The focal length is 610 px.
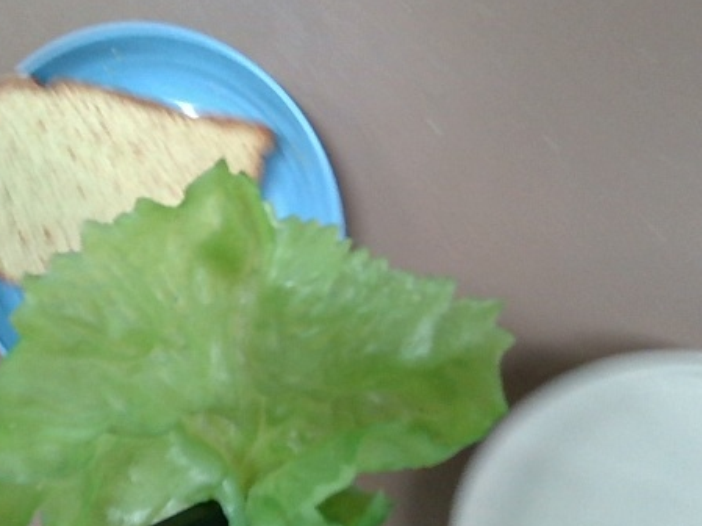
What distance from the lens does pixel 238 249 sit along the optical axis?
5.52 inches

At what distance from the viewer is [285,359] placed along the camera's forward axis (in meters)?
0.138

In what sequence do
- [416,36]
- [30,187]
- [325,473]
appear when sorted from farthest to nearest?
1. [416,36]
2. [30,187]
3. [325,473]

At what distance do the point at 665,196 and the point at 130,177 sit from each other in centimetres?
25.6

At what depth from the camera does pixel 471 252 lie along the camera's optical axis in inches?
12.31

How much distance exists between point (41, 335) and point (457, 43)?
0.240 metres

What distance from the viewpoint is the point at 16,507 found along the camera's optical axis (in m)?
0.129

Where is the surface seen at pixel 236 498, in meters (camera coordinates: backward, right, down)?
(-0.128, -0.025, 0.051)

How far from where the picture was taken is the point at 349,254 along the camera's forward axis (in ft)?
0.470

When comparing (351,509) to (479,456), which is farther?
(479,456)

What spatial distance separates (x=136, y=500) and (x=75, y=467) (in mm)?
16

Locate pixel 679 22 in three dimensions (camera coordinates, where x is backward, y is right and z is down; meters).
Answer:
(-0.293, 0.150, -0.110)

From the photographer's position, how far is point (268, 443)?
134 millimetres

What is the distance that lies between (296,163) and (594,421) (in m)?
0.200

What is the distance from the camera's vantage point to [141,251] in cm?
14.0

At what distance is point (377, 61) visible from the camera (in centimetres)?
30.4

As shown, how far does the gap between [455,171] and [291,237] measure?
0.183 m

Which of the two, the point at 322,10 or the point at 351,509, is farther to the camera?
the point at 322,10

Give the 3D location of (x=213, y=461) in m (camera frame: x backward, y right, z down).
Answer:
(-0.131, -0.031, 0.044)

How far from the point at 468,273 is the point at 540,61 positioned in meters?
0.107

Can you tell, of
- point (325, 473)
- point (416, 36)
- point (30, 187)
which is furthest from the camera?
point (416, 36)

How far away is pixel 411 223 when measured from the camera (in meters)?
0.313

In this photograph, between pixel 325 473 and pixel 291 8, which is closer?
pixel 325 473
